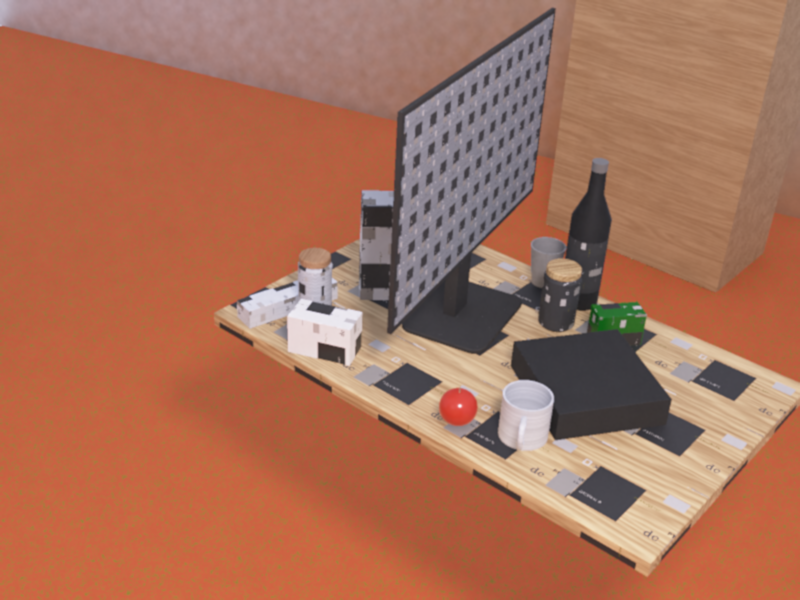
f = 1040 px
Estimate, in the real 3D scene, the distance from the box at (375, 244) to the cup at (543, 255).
roughly 0.34 metres
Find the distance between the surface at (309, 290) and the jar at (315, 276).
Estimated: 0.03 metres.
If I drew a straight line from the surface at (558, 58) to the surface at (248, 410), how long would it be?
2.30 metres or so.
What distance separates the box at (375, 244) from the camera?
Looks like 1.97 metres.
